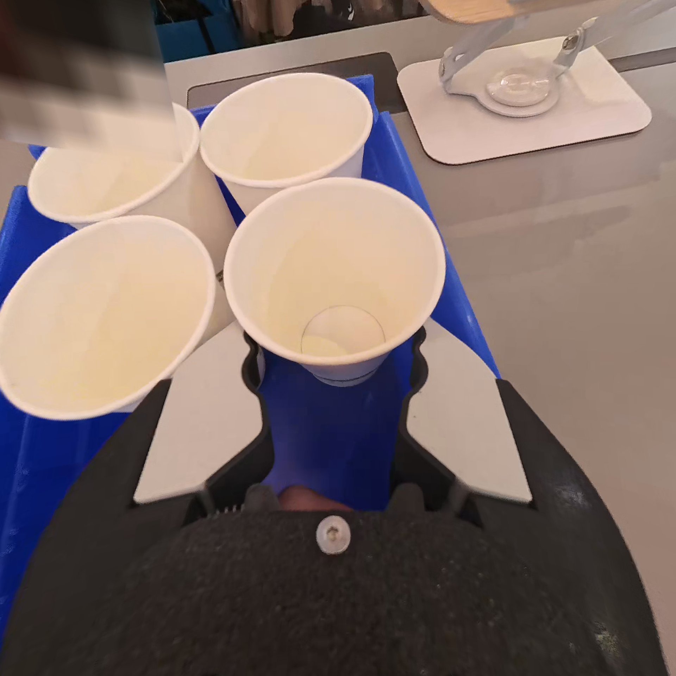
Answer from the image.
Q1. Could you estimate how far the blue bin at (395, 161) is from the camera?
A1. Approximately 15.1 centimetres.

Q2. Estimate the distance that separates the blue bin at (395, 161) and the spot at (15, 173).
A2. Somewhere around 43.6 centimetres.

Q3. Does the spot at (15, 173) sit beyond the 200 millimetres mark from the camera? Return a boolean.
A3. True

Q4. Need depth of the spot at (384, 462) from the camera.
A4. About 18.7 centimetres.

